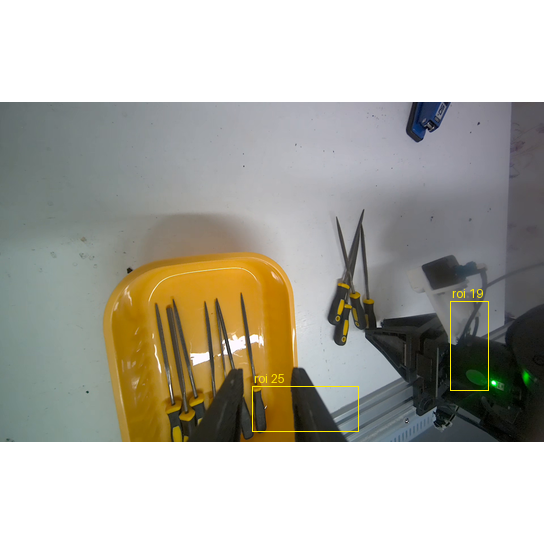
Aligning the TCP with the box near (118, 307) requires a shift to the left.
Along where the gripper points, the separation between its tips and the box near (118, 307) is 6.3 centimetres.
